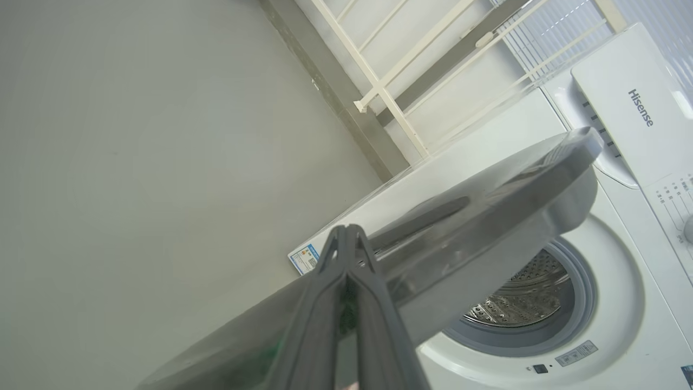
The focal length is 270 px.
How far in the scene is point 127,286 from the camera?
0.511m

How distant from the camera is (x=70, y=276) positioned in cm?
45.0

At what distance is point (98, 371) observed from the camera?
16.72 inches

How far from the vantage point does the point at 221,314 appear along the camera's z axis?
2.018 feet

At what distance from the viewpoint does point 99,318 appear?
0.457 metres

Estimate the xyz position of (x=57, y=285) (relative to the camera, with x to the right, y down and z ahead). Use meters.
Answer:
(-0.504, 0.173, 0.431)

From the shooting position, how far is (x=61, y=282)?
43.7cm

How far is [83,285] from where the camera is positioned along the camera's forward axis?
0.459 metres

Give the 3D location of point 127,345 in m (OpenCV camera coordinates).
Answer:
(-0.408, 0.297, 0.471)

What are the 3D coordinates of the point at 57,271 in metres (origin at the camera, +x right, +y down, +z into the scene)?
(-0.512, 0.151, 0.438)

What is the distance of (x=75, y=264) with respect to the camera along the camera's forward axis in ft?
1.519

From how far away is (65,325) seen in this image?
0.418 m
